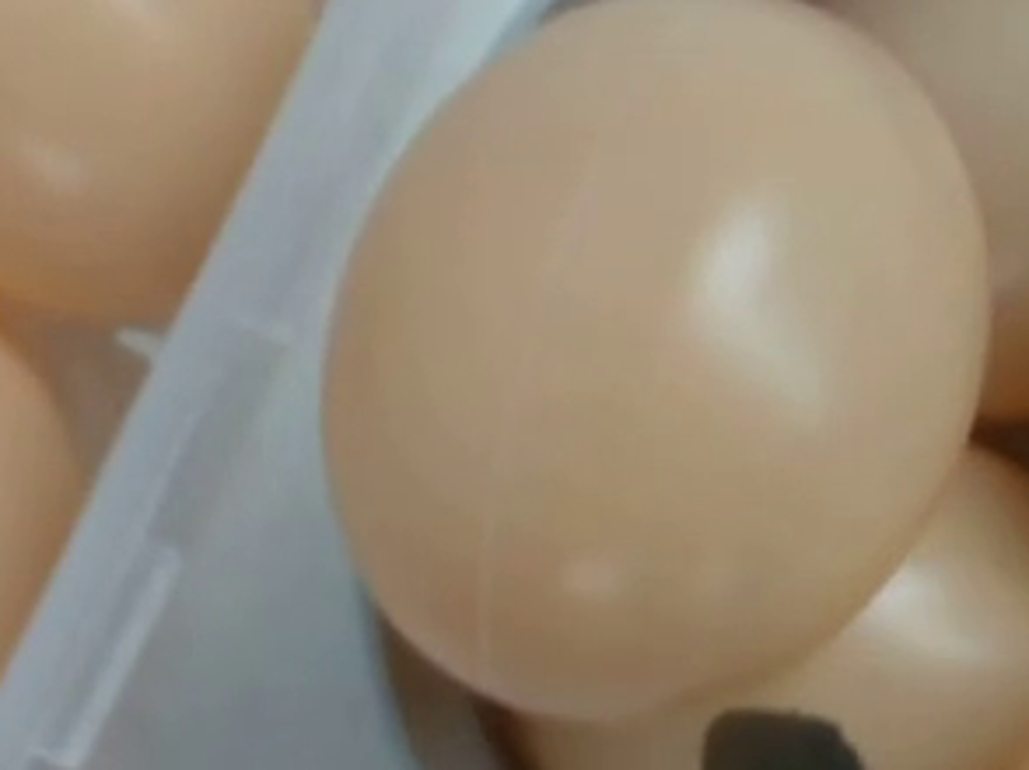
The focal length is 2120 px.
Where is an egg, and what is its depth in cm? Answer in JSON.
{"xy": [656, 341], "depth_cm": 13.1}
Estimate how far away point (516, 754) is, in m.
0.18
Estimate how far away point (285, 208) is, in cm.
16.6
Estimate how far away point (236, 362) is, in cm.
16.8
